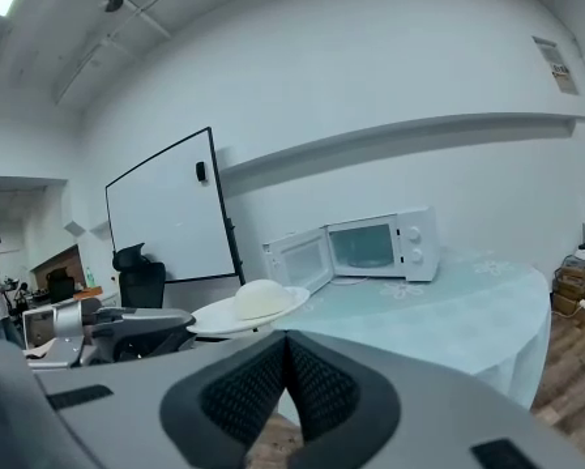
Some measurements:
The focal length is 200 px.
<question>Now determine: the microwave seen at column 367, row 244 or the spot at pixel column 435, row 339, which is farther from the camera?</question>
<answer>microwave seen at column 367, row 244</answer>
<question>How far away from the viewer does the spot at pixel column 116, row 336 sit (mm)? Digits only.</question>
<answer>137</answer>
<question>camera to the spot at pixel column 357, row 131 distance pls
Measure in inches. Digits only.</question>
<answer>41.1</answer>
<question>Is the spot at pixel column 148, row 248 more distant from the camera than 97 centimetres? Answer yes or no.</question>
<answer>Yes</answer>
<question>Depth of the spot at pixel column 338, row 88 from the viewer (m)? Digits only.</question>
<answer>1.017</answer>
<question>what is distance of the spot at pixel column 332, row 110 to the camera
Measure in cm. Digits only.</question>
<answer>104.2</answer>
